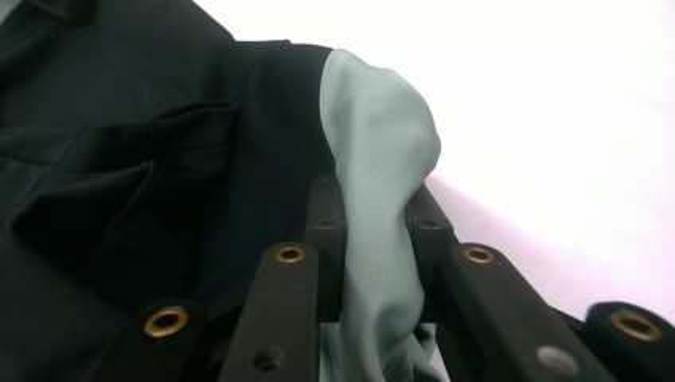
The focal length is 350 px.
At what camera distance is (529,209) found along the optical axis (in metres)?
0.172

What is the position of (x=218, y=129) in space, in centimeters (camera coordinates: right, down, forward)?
(-6.0, -3.1, 17.4)

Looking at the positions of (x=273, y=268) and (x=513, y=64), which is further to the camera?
(x=513, y=64)

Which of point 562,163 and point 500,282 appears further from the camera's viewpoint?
point 562,163

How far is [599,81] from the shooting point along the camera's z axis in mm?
209

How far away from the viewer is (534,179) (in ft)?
0.591

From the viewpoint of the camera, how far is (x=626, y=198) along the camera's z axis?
0.556ft

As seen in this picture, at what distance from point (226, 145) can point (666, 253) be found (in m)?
0.210

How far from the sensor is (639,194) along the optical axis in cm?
17.0

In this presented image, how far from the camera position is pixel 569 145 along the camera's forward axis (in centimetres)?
18.8

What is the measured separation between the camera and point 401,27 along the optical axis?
0.255 meters

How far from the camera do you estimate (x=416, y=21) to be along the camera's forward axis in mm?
257

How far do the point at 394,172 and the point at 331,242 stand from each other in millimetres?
23

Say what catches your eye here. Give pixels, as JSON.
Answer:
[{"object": "black body cloth", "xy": [144, 159]}]

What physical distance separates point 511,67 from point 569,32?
5.4 centimetres

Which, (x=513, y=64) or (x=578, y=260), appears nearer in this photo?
(x=578, y=260)

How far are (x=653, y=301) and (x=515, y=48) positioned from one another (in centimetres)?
16.7

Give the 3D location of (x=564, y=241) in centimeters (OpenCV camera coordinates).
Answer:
(10.7, 2.4, 16.2)
